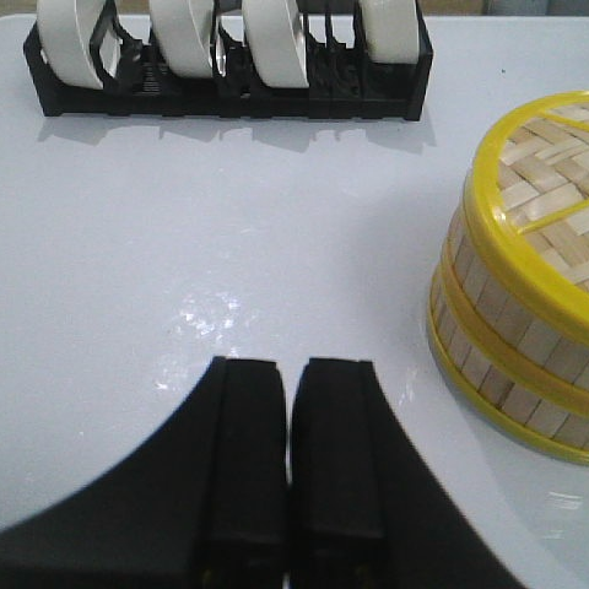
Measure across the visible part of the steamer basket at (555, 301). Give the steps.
True size ≈ 24.1 cm
Edge pixels: (555, 96), (555, 454)
Apparent size = 454 − 96 = 358 px
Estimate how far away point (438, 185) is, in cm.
58.4
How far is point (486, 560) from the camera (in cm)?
6.9
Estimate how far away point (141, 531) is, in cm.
6.8
